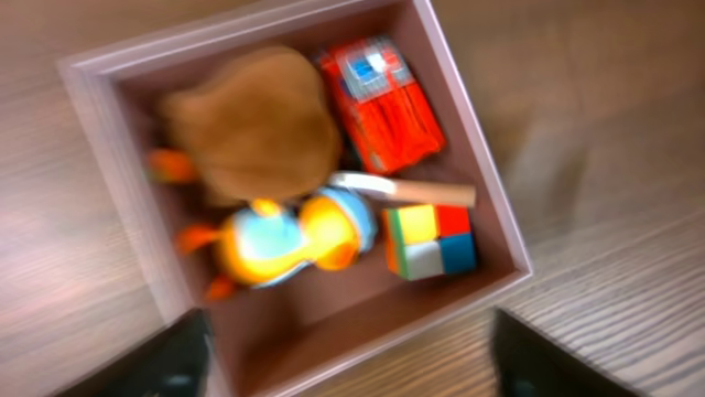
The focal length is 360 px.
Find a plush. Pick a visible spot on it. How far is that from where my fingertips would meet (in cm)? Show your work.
Where the fingertips would meet: at (349, 326), depth ~ 9.5 cm
Plush: at (253, 130), depth ~ 19.7 cm
Ahead = object depth - fingertip depth = 19.7 - 9.5 = 10.2 cm
Right of the fingertips ~ -5.4 cm
Down from the fingertips ~ -7.2 cm
Distance = sqrt(ahead**2 + right**2 + down**2) = sqrt(10.2**2 + (-5.4)**2 + (-7.2)**2) = 13.6 cm
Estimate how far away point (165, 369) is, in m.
0.07
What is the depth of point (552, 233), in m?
0.32
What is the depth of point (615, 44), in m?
0.34
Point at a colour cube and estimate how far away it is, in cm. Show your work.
Pixel: (430, 232)
Edges: (424, 205), (434, 275)
Apparent size = sqrt((434 - 424)**2 + (275 - 205)**2) = 71 px
Actual size ~ 4.8 cm
Depth = focal length * actual size / apparent size = 360 * 4.8 / 71 = 24.3 cm
